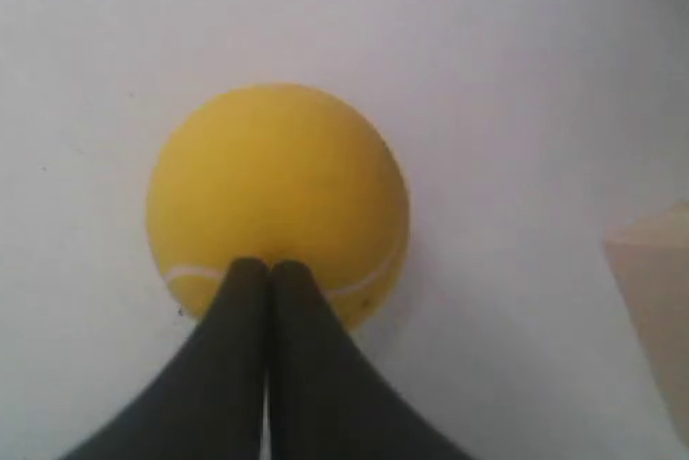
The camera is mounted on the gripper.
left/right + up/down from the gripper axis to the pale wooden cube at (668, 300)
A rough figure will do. Right 10 cm; down 3 cm.
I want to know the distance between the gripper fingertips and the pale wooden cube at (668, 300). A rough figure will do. Roughly 12 cm.
